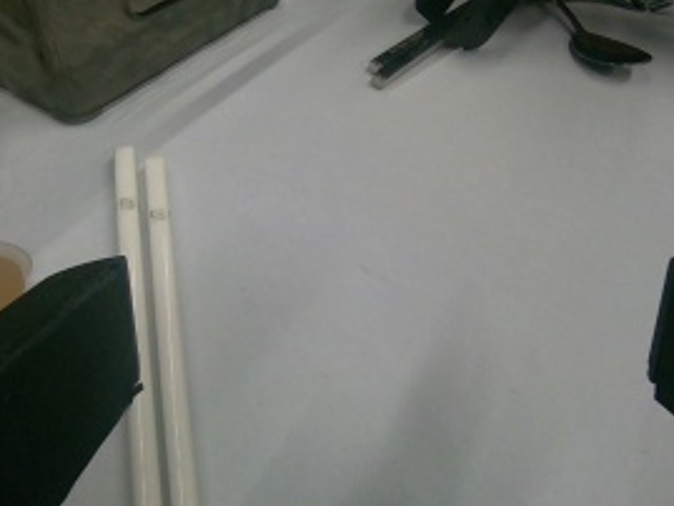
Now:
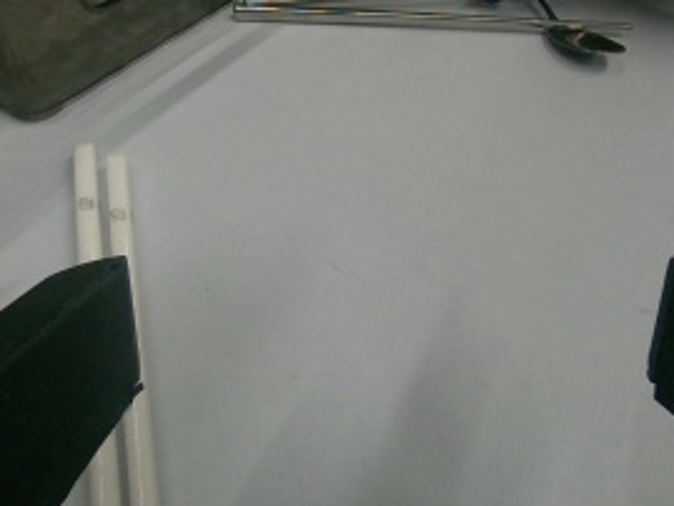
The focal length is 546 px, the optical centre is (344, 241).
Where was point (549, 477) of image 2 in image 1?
[575, 480]
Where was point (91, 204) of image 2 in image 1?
[131, 204]
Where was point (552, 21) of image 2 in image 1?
[578, 31]
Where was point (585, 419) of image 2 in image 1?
[610, 425]
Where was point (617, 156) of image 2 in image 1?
[643, 167]
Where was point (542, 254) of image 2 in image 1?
[567, 262]
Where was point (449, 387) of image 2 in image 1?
[476, 389]
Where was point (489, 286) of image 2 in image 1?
[515, 292]
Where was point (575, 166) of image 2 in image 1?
[600, 176]
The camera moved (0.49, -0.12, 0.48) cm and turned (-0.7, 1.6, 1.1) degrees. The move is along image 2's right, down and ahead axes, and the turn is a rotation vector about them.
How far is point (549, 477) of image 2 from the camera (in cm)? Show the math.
Match in image 1: (575, 480)
Lens distortion: small
Corrected for the turn = (575, 480) rotated by (0.7, -1.6, -1.1) degrees = (560, 465)
Parallax in y = 465 − 477 = -12 px
Pixels from centre = 465 − 241 = 224 px
Depth = (focal length × move down − pixels from centre × move ahead) ÷ parallax = (546 × (-0.12) − 224 × 0.48) ÷ (-12) = (-65.52 − 107.52) ÷ (-12) = -173.04 ÷ (-12) = 14.4 cm
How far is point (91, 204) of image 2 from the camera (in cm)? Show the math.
Match in image 1: (131, 204)
Lens distortion: small
Corrected for the turn = (131, 204) rotated by (0.7, -1.6, -1.1) degrees = (112, 201)
Parallax in x = 112 − 91 = 21 px
Pixels from centre = 112 − 344 = -232 px
Depth = (focal length × move right − pixels from centre × move ahead) ÷ parallax = (546 × 0.49 − (-232) × 0.48) ÷ 21 = (267.54 − (-111.36)) ÷ 21 = 378.9 ÷ 21 = 18.0 cm
